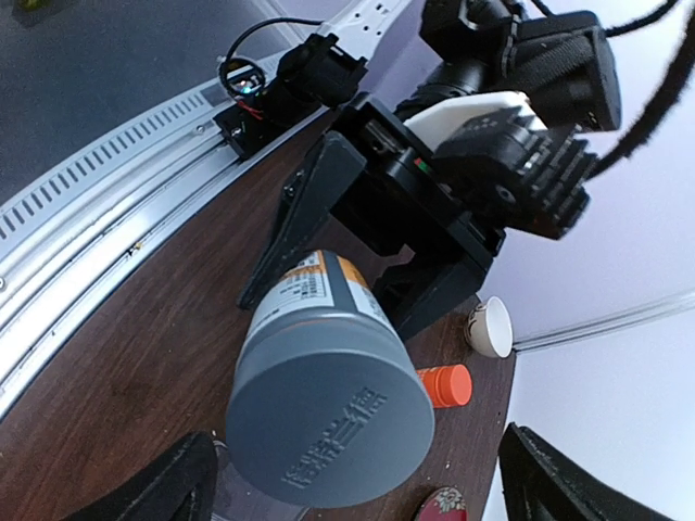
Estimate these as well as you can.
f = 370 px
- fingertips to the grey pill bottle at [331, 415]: 1.0 in.
